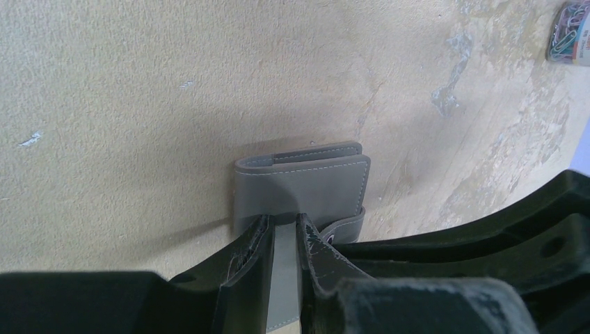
fingertip-to-wallet lateral offset: right 1.2 cm
distance camera to the wallet: 15.0 cm
